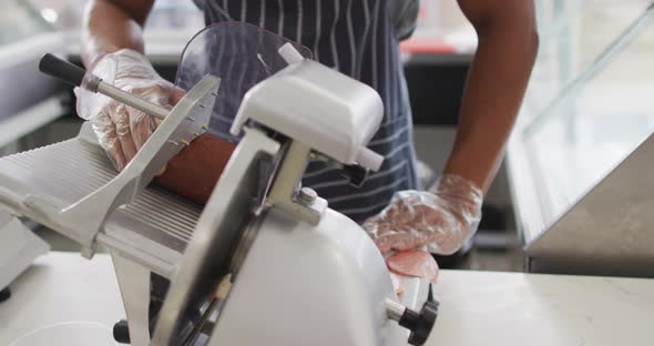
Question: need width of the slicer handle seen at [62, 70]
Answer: 0.02 metres

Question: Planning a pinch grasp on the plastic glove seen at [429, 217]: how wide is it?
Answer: 0.11 metres

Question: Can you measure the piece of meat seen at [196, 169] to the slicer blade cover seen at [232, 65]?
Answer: 0.15 metres

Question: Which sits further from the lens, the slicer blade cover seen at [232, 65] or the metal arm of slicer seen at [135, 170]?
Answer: the slicer blade cover

